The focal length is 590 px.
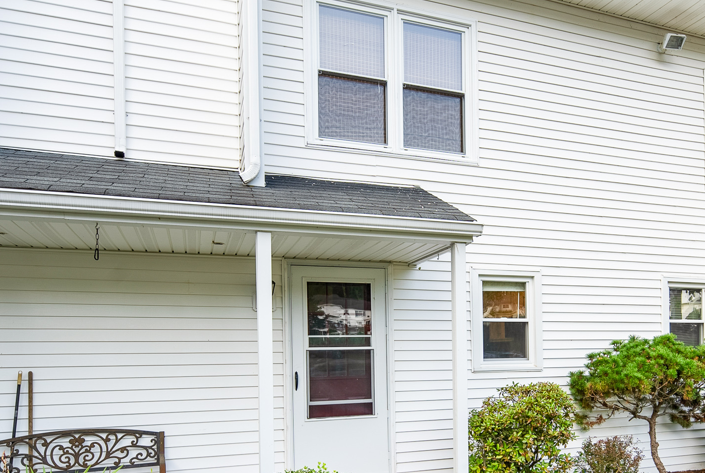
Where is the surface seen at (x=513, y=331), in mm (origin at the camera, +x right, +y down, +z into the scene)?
(1807, 1067, 6296)

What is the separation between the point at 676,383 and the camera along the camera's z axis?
5.84m

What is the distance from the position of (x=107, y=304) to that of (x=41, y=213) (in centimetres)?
139

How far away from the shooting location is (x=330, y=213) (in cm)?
456

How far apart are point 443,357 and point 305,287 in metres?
1.62

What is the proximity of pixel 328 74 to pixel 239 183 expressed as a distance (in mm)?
1704

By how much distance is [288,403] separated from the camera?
18.0 feet

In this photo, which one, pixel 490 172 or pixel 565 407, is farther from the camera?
pixel 490 172

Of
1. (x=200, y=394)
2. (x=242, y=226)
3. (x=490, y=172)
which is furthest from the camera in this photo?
(x=490, y=172)

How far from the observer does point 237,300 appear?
558cm

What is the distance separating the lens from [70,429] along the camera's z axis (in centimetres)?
506

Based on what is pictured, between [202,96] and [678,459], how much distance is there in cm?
674

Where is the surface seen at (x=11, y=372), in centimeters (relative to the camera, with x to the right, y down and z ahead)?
(-272, 112, 505)

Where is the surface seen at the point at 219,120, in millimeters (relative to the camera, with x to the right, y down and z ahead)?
(-1188, -1047, 5732)

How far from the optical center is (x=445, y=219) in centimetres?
490

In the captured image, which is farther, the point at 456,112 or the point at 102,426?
the point at 456,112

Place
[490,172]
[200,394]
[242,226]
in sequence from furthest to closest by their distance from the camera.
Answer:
[490,172], [200,394], [242,226]

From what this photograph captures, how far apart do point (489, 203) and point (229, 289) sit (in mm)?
2873

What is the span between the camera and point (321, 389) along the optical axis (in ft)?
18.7

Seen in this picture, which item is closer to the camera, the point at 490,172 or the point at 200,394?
the point at 200,394

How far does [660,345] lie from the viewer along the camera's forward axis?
19.9ft

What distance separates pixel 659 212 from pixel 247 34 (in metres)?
5.21

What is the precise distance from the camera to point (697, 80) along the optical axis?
7.38 meters
